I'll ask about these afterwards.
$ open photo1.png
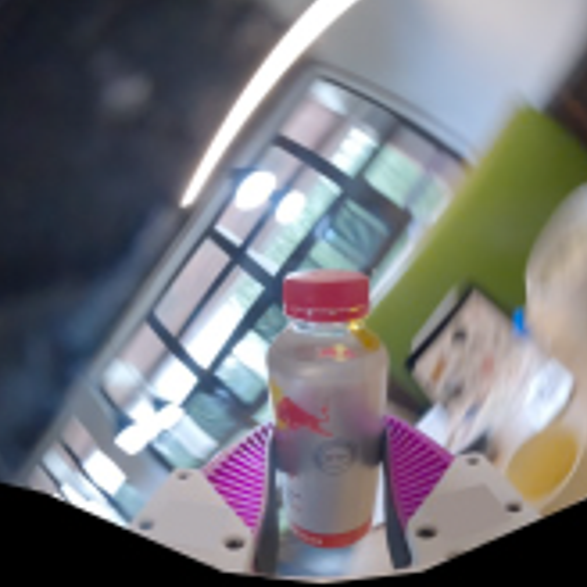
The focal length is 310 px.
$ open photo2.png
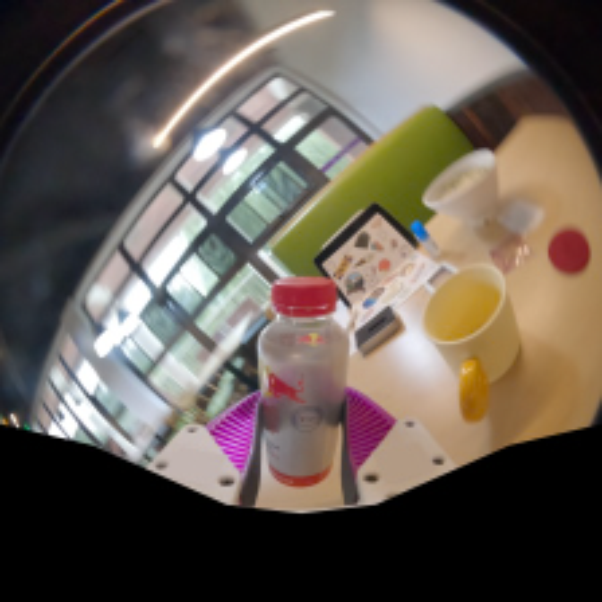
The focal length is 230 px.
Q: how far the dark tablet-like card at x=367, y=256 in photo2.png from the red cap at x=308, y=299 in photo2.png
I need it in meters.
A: 0.52 metres.
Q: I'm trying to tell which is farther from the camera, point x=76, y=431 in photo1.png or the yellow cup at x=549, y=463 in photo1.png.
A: Point x=76, y=431 in photo1.png.
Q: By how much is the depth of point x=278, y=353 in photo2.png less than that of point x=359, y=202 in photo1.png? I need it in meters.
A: 3.02 metres.
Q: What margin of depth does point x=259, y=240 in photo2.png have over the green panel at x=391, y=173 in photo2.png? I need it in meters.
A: 1.92 metres.
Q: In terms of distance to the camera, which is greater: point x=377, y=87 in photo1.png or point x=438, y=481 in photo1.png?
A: Point x=377, y=87 in photo1.png.
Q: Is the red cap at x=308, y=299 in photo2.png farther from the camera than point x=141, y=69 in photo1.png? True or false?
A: False.
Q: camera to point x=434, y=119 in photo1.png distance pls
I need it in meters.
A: 2.58 metres.
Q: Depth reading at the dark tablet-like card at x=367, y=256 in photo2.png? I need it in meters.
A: 0.59 metres.
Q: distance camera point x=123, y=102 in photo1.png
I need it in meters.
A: 1.72 metres.
